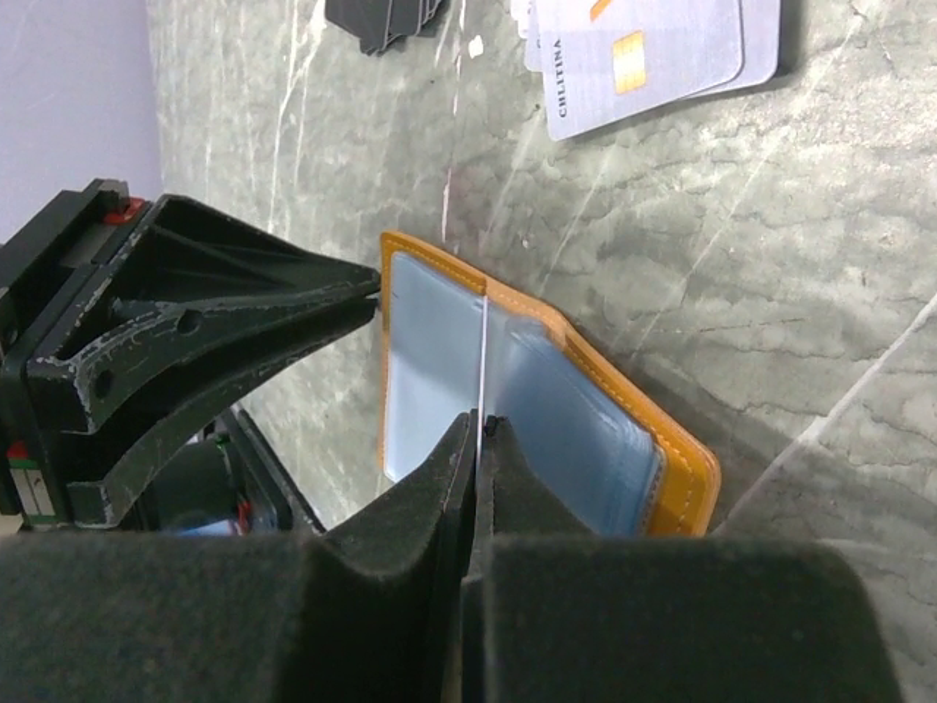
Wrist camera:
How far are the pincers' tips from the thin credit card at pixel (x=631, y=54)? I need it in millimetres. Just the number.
88
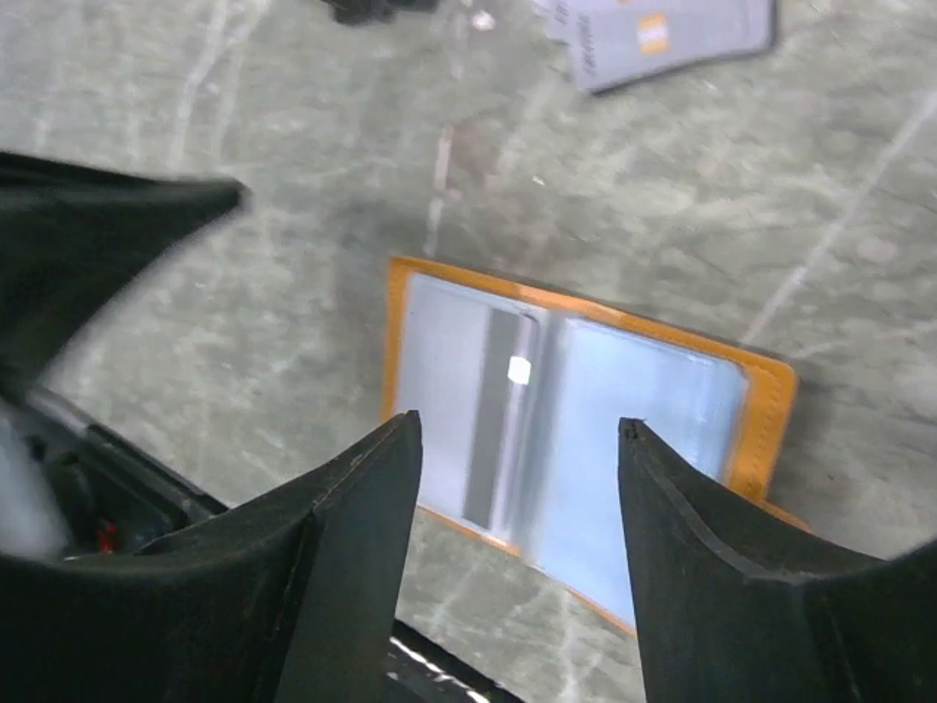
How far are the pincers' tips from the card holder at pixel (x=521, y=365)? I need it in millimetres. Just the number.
77
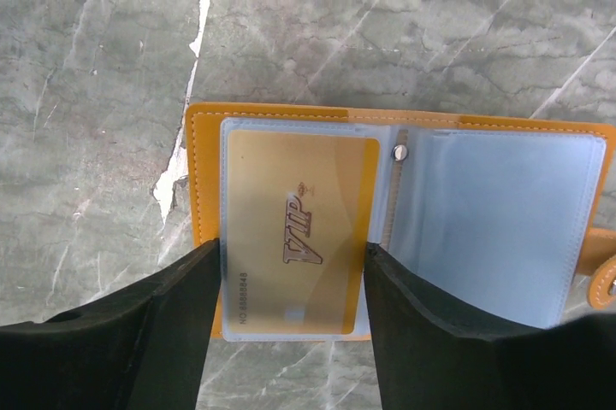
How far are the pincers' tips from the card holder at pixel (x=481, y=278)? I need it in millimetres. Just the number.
79
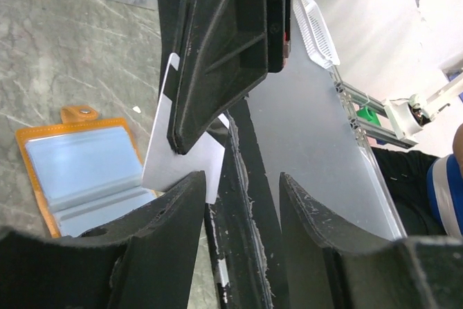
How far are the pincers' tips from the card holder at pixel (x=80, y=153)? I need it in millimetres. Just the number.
213
